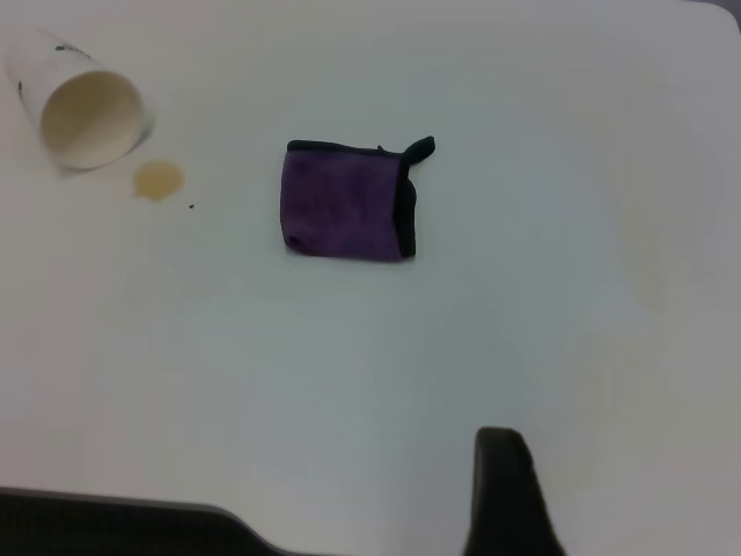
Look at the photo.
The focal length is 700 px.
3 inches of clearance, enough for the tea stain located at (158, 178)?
yes
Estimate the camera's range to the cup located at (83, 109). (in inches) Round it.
~24 inches
